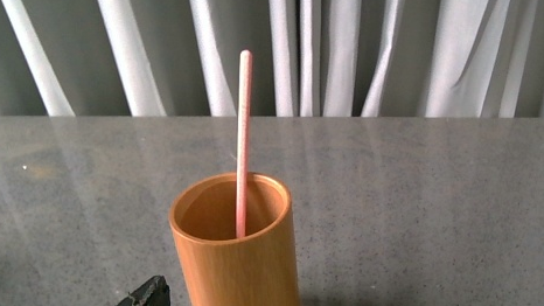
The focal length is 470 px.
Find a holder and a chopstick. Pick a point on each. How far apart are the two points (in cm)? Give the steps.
Holder: pixel (238, 287), depth ≈ 29.5 cm
Chopstick: pixel (243, 140), depth ≈ 33.4 cm
Difference across the image ≈ 9.7 cm
Depth difference = 33.4 − 29.5 = 3.9 cm
Distance = √(difference across the image² + depth difference²) = √(9.7² + 3.9²) = 10.5 cm
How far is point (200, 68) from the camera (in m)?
0.715
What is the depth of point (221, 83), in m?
0.688
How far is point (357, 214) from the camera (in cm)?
51.0
